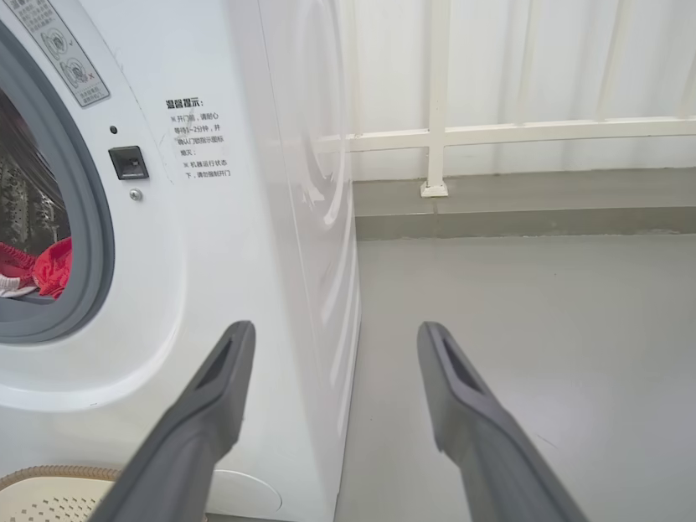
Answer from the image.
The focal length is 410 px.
Prompt: Tell me the distance between the camera and the spot at <215, 105>. [cm] Round it. Tell me briefly.
Response: The scene depth at the spot at <215, 105> is 24 cm.

Prompt: Depth to the spot at <585, 358>, please. [cm] Round it. Use a full sentence.
Response: Relative to the camera, the spot at <585, 358> sits at a depth of 73 cm.

Prompt: Can you see whether the spot at <156, 234> or the spot at <367, 274> is farther from the camera? Use a full sentence.
Response: Of the spot at <156, 234> and the spot at <367, 274>, the one farther from the camera is the spot at <367, 274>.

Prompt: Depth estimate for the spot at <493, 426>, please. [cm] Round it. Tell me briefly.
Response: The scene depth at the spot at <493, 426> is 7 cm.

Prompt: Checking: how far is the spot at <605, 228> from my camera right now? [cm] Round it. Use a full sentence.
Response: The spot at <605, 228> has a depth from the camera of 110 cm.

Prompt: Please tell me the depth of the spot at <428, 63> as seen from the camera. [cm] Round it. Use a full sentence.
Response: The range from the camera to the spot at <428, 63> is 114 cm.

